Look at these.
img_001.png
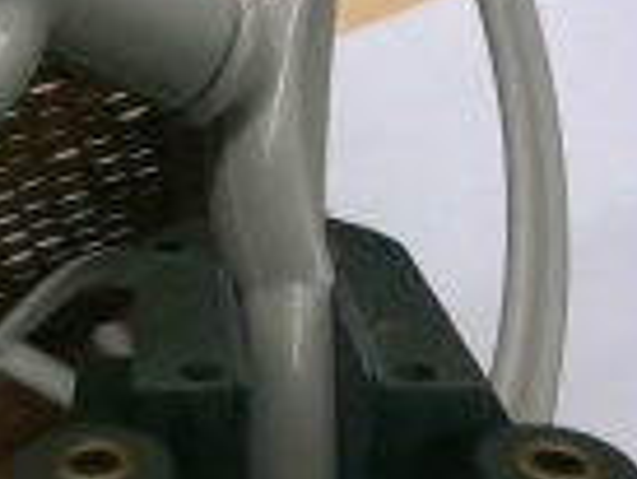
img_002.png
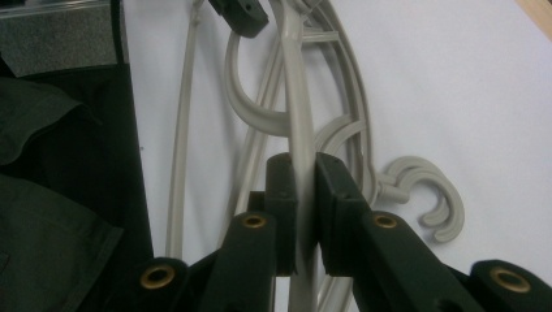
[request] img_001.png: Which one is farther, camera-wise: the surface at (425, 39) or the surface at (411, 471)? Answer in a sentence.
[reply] From the camera's viewpoint, the farther of the surface at (425, 39) and the surface at (411, 471) is the surface at (425, 39).
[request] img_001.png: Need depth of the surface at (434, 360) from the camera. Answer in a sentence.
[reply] The scene depth at the surface at (434, 360) is 8.3 cm.
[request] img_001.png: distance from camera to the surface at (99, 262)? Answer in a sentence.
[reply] The z-distance from the camera to the surface at (99, 262) is 36.0 cm.
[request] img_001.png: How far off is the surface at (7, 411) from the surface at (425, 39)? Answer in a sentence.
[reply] The straight-line distance between the surface at (425, 39) and the surface at (7, 411) is 25.7 cm.
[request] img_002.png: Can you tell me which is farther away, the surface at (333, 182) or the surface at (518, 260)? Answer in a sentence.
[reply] Comparing how far the surface at (333, 182) and the surface at (518, 260) are from the camera, the farther is the surface at (518, 260).
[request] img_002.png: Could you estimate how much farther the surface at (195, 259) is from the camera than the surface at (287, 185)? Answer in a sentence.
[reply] Along the depth axis, the surface at (195, 259) lies beyond the surface at (287, 185) by 12.8 cm.
